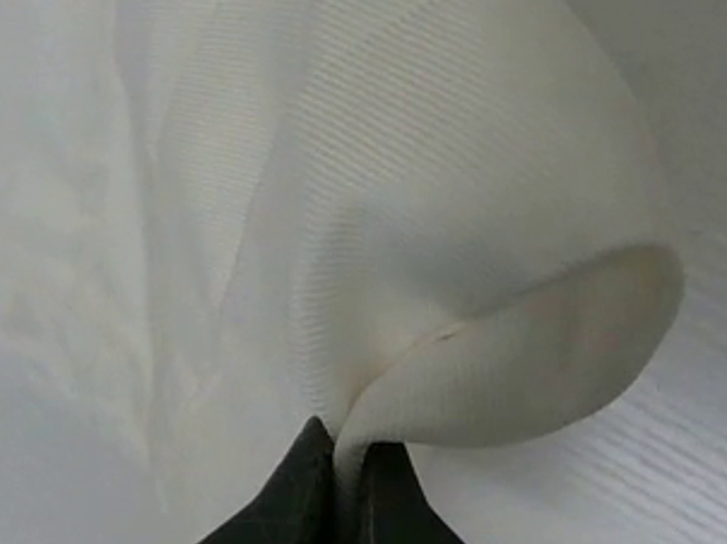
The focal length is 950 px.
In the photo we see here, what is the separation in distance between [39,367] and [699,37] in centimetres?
21.1

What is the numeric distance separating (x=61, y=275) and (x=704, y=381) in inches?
7.23

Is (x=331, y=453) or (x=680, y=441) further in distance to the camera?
(x=680, y=441)

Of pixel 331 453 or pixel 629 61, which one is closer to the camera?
pixel 331 453

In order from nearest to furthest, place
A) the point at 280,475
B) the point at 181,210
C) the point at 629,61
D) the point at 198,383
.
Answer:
the point at 280,475 → the point at 629,61 → the point at 181,210 → the point at 198,383

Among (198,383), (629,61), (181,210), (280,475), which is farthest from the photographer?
(198,383)

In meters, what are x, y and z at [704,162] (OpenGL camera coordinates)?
(0.082, 0.026, -0.226)

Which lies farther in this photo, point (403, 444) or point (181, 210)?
point (181, 210)

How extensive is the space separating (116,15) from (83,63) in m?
0.017

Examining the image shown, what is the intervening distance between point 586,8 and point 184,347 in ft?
0.464

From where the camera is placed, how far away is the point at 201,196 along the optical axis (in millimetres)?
246

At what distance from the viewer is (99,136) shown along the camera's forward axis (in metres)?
0.257

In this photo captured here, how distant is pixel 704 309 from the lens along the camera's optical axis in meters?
0.240

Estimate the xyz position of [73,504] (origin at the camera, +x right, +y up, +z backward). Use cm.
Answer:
(-9.7, -7.8, -31.7)

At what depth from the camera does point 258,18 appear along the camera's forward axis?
225mm

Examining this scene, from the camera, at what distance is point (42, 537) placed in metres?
0.327

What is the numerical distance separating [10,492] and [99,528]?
0.034m

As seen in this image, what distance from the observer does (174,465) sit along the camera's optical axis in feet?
0.960

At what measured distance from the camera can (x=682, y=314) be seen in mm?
241

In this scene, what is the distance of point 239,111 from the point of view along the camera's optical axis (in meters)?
0.233

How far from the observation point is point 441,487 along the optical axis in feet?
0.917

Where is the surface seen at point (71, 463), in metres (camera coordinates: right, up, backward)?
(-0.096, -0.063, -0.309)

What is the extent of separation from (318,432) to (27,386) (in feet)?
0.633
